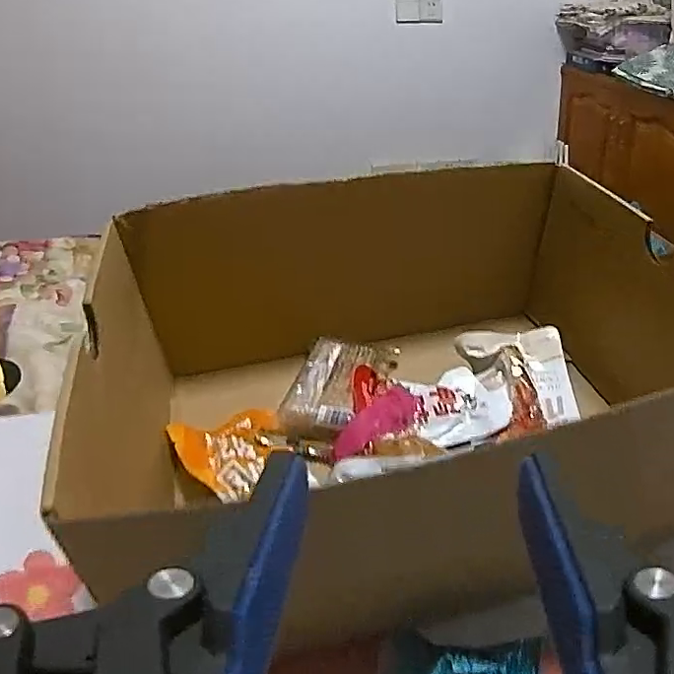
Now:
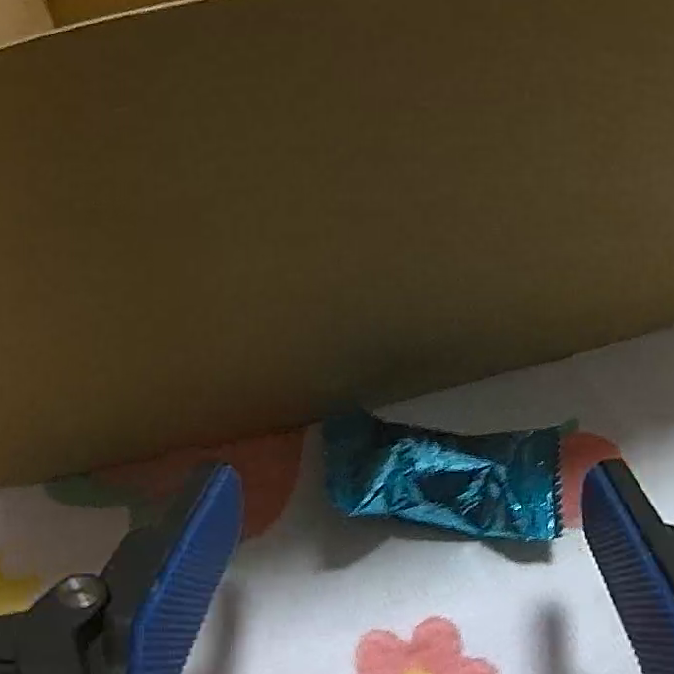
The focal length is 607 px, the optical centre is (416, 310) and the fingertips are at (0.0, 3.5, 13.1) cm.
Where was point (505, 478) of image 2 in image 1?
[505, 673]
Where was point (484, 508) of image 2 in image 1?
out of view
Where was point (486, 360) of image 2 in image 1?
[491, 592]
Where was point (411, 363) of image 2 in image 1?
[443, 597]
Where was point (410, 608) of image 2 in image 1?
out of view
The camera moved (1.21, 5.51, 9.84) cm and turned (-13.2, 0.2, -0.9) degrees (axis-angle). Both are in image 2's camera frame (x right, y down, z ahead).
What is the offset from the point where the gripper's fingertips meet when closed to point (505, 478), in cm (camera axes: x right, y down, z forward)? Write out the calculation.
Same point in image 1: (505, 673)
Lens distortion: too large to triangulate
Depth ≈ 14.8 cm
Right of the camera = (x - centre x) · depth / focal length = (505 - 416) · 14.8 / 607 = 2.2 cm
Down from the camera = (y - centre y) · depth / focal length = (478 - 310) · 14.8 / 607 = 4.1 cm
Offset = (right, down, depth) - fingertips = (2.2, 4.1, 14.8) - (0.0, 3.5, 13.1) = (2.2, 0.6, 1.7) cm
Would the fingertips close on that exact spot? maybe
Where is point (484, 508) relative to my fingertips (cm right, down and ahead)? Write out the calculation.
Same point in image 1: out of view, so can't triangulate
Depth ≈ 14.6 cm
Right of the camera ≈ 1.7 cm
Down from the camera ≈ 5.0 cm
Offset = (right, down, depth) - fingertips = (1.7, 5.0, 14.6) - (0.0, 3.5, 13.1) = (1.7, 1.5, 1.5) cm
Would the fingertips close on that exact spot? no
